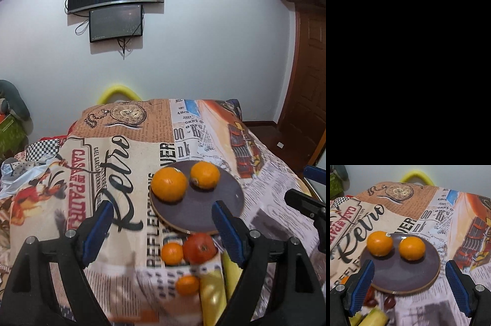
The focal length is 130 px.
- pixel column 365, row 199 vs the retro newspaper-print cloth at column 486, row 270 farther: pixel column 365, row 199
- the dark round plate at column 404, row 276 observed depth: 29.1 cm
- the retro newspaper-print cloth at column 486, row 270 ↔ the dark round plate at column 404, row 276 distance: 20.7 cm
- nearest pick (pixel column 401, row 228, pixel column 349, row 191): pixel column 401, row 228
